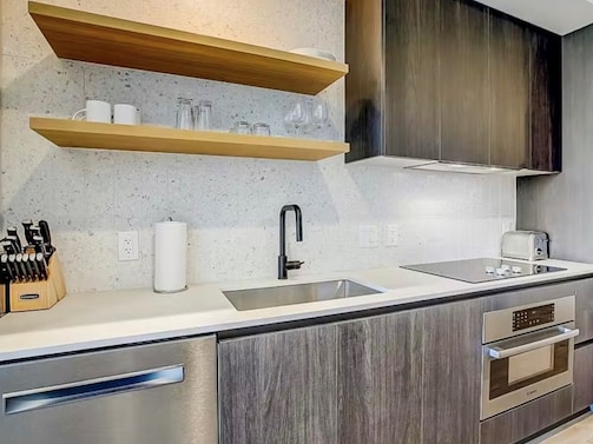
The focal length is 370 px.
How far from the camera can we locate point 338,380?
4.32 feet

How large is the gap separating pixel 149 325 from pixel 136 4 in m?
1.34

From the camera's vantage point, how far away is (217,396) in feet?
3.77

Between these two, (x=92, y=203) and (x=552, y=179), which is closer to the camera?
(x=92, y=203)

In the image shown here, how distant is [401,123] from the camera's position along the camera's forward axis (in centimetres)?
175

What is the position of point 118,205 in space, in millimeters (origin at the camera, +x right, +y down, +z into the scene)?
(-737, -70, 1588)

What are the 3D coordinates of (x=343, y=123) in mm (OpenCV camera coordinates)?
(261, -542, 1990)

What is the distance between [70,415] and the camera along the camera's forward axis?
1.01 m

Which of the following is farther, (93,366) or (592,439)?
(592,439)

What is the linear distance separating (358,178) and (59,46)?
1.43m

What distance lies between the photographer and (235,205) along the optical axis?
5.81 ft

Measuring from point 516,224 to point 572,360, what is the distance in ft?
3.35

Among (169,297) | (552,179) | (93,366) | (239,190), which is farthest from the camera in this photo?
(552,179)

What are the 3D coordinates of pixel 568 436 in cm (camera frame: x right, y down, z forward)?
(148, 116, 192)

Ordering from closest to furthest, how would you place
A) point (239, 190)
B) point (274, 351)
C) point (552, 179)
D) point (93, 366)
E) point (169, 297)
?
point (93, 366) < point (274, 351) < point (169, 297) < point (239, 190) < point (552, 179)

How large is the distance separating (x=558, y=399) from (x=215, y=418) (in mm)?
1811

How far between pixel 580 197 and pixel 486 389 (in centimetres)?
144

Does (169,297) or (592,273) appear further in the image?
(592,273)

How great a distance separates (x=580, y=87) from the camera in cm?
220

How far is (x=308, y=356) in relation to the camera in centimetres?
126

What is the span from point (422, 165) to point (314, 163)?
62 centimetres

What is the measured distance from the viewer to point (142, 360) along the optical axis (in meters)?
1.06

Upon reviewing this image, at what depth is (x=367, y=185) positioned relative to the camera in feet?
6.77
